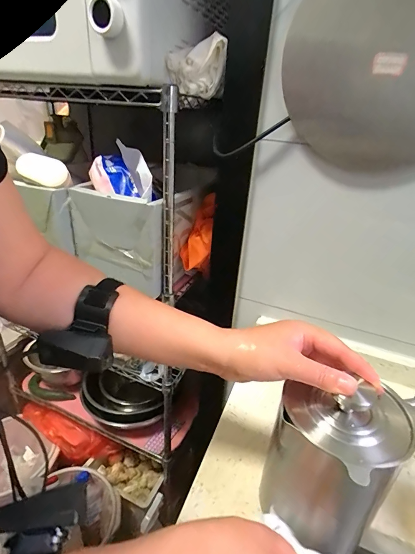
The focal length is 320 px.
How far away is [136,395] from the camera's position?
107.2 cm

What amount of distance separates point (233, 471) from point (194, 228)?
1.397 feet

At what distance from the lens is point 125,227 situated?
0.554m

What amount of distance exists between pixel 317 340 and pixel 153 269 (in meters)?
0.338

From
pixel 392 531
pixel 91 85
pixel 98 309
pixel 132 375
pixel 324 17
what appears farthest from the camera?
pixel 132 375

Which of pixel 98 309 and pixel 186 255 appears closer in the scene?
pixel 98 309

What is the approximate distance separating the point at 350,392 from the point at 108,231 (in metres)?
0.457

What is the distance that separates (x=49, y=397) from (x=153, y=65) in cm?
94.4

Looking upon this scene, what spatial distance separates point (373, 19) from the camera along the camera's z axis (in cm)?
39.6

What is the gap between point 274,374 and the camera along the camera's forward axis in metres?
0.301

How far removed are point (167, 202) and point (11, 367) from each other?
855mm

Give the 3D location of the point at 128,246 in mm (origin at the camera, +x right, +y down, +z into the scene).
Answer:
(-139, -54, 565)

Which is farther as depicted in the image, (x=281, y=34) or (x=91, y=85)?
(x=91, y=85)

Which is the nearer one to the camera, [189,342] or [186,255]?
[189,342]

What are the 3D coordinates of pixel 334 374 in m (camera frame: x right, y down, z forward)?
(0.117, 0.089, 0.294)

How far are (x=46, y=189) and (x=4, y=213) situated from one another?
288 mm

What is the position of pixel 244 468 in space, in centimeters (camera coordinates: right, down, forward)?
(5.0, 25.5, 42.4)

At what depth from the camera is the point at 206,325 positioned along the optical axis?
0.331m

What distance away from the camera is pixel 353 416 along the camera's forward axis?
11.84 inches

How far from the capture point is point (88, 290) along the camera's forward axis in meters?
0.336

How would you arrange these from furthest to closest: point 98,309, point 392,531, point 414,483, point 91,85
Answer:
1. point 91,85
2. point 414,483
3. point 392,531
4. point 98,309

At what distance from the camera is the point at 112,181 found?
0.568 m

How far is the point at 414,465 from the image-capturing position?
1.450 ft
